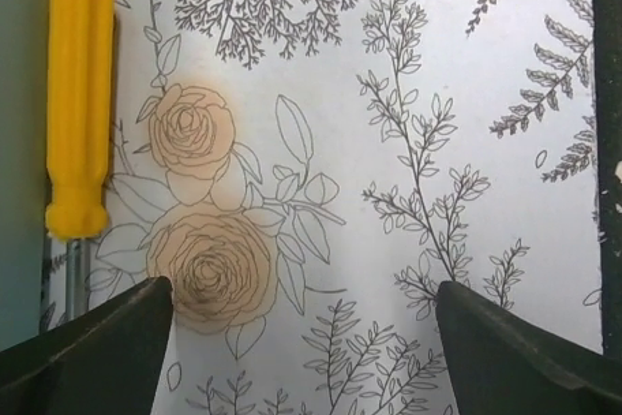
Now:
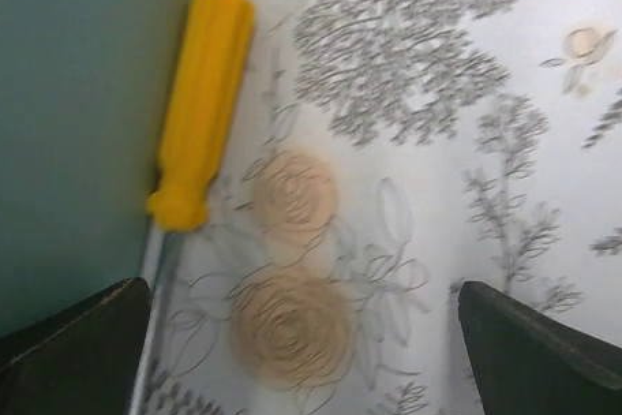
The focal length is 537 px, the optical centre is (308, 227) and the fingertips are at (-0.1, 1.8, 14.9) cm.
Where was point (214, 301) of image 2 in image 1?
[126, 253]
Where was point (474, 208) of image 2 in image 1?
[371, 110]
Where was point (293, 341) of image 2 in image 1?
[214, 280]
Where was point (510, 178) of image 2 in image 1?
[401, 74]
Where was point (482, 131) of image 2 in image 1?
[366, 32]
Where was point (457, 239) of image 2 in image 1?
[360, 144]
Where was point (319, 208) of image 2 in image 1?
[219, 137]
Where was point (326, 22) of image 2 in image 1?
out of view
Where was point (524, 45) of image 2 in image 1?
out of view
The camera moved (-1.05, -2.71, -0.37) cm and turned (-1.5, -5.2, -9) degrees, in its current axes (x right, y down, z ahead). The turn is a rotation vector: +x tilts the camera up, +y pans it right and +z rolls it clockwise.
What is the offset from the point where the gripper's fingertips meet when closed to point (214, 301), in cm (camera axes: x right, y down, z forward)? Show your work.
Match in image 1: (126, 253)
Lens distortion: small
Corrected for the turn = (126, 253) rotated by (1.5, 5.2, 9) degrees = (178, 214)
Disparity in y = 214 − 301 = -87 px
Pixels from centre = 214 − 227 = -13 px
Depth = (focal length × move down − pixels from centre × move ahead) ÷ disparity = (537 × (-2.71) − (-13) × (-0.37)) ÷ (-87) = (-1455.27 − 4.81) ÷ (-87) = -1460.08 ÷ (-87) = 16.8 cm
Right of the camera = (x − centre x) × depth ÷ focal length = (214 − 308) × 16.8 ÷ 537 = -2.9 cm
Down from the camera = (y − centre y) × depth ÷ focal length = (301 − 227) × 16.8 ÷ 537 = 2.3 cm
Offset = (right, down, depth) − fingertips = (-2.9, 2.3, 16.8) − (-0.1, 1.8, 14.9) = (-2.8, 0.5, 1.9) cm
If I closed now, would that point be between the fingertips? maybe
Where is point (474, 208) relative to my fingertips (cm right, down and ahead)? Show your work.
Match in image 1: (371, 110)
Lens distortion: small
Corrected for the turn = (371, 110) rotated by (1.5, 5.2, 9) degrees = (441, 109)
Disparity in y = 109 − 208 = -99 px
Pixels from centre = 109 − 227 = -118 px
Depth = (focal length × move down − pixels from centre × move ahead) ÷ disparity = (537 × (-2.71) − (-118) × (-0.37)) ÷ (-99) = (-1455.27 − 43.66) ÷ (-99) = -1498.93 ÷ (-99) = 15.1 cm
Right of the camera = (x − centre x) × depth ÷ focal length = (474 − 308) × 15.1 ÷ 537 = 4.7 cm
Down from the camera = (y − centre y) × depth ÷ focal length = (208 − 227) × 15.1 ÷ 537 = -0.5 cm
Offset = (right, down, depth) − fingertips = (4.7, -0.5, 15.1) − (-0.1, 1.8, 14.9) = (4.8, -2.3, 0.2) cm
If I closed now, would that point be between the fingertips? no
